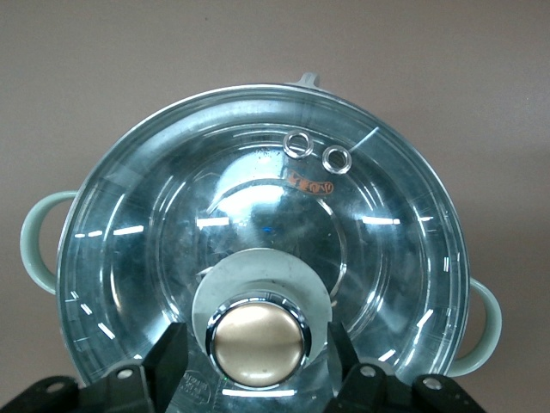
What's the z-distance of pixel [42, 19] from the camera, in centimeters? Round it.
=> 31 centimeters
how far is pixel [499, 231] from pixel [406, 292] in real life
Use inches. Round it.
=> 7 inches
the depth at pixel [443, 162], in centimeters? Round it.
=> 32 centimeters
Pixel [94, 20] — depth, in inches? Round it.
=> 12 inches
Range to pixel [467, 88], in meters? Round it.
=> 0.32 meters
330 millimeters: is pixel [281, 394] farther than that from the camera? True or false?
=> False
